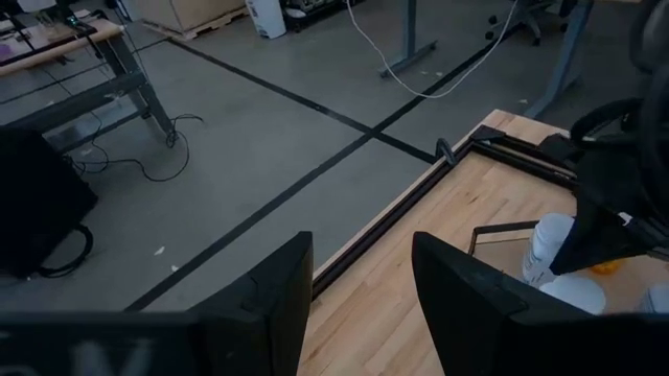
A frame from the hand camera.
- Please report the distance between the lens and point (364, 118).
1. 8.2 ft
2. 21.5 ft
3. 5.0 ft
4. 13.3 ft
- 1
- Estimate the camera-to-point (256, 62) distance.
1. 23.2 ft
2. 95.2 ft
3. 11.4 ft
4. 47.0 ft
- 3
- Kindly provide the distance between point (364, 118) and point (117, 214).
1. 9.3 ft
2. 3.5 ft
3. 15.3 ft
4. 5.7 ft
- 4
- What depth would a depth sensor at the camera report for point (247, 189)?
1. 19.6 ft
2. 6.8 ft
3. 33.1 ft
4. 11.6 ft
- 2
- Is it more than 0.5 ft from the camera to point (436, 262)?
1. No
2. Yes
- 1
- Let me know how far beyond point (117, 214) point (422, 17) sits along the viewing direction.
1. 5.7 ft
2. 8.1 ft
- 1
